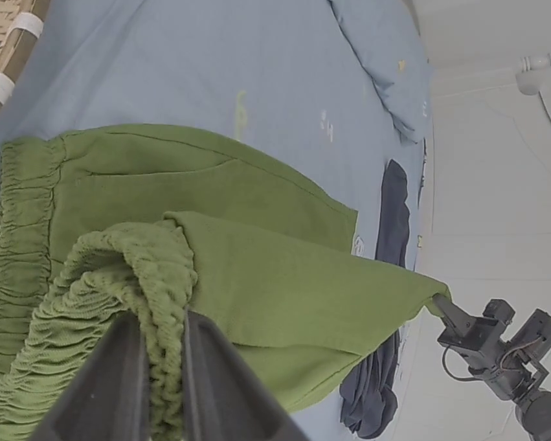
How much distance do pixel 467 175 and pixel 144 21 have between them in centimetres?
117.7

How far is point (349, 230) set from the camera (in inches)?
21.01

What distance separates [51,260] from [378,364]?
66.0 cm

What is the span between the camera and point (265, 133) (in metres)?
0.336

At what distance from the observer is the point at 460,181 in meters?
1.119

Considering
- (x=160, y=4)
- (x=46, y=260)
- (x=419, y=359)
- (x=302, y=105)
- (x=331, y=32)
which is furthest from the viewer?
(x=419, y=359)

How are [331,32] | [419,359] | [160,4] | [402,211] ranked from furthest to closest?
[419,359], [402,211], [331,32], [160,4]

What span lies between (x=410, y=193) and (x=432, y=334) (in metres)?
0.406

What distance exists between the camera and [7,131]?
0.127m

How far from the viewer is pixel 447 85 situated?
4.124ft

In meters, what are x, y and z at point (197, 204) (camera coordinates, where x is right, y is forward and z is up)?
(-0.054, 0.232, 0.010)

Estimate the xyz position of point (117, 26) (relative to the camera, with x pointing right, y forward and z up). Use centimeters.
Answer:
(-9.9, 17.9, 12.7)

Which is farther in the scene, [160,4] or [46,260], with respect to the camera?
[160,4]

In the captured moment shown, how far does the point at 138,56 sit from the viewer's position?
19.7cm

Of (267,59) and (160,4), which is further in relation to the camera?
(267,59)

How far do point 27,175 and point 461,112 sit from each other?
4.541 ft

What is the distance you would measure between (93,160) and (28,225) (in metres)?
0.052

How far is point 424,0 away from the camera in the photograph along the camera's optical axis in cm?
146.7

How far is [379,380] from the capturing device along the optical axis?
0.665 meters

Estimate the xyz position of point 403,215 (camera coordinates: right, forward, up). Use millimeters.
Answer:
(277, 750, 3)

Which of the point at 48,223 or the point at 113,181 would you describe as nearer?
the point at 48,223

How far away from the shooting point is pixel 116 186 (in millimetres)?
179

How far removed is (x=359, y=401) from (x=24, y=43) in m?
0.684
